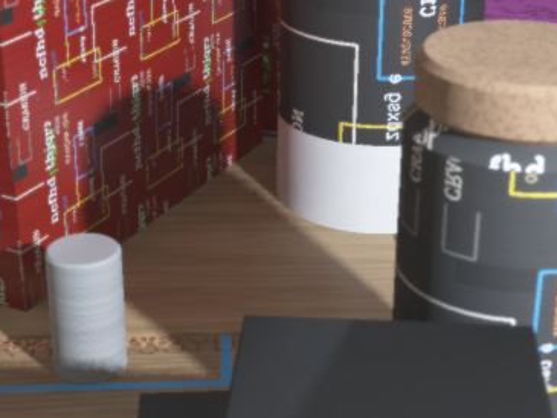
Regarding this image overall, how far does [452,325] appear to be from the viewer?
12.08 inches

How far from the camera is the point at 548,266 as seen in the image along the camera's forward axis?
30.4cm

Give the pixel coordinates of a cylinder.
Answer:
(86, 307)

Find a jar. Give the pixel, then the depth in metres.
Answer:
(525, 208), 0.297 metres

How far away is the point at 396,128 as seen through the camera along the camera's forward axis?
50.5 cm

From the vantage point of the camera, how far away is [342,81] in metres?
0.500

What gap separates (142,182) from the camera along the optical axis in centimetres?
52.0

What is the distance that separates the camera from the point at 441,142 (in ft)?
0.999

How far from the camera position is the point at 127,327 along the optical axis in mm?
456

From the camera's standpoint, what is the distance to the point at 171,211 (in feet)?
1.787

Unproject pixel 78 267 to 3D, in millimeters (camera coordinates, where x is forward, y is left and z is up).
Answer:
(404, 64, -19)

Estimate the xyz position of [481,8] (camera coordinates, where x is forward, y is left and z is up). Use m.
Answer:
(0.509, -0.084, 0.083)
